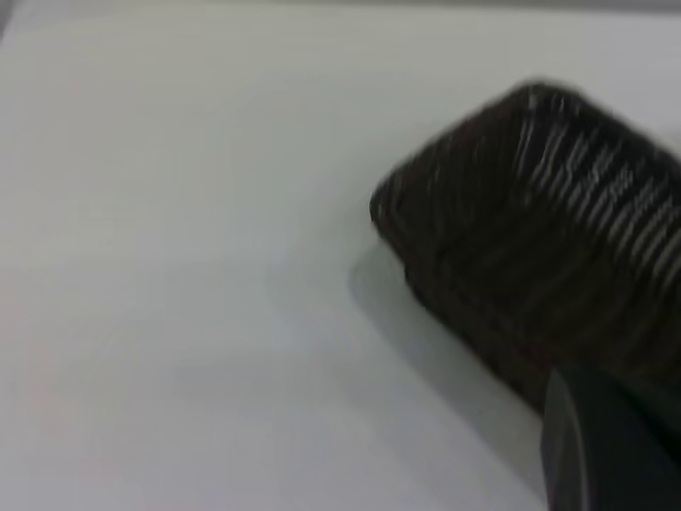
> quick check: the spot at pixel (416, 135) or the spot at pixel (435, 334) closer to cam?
the spot at pixel (435, 334)
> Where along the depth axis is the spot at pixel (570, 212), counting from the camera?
53.9 cm
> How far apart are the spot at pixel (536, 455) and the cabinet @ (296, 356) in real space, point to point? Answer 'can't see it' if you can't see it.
can't see it
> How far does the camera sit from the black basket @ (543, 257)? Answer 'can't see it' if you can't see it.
52.5 cm
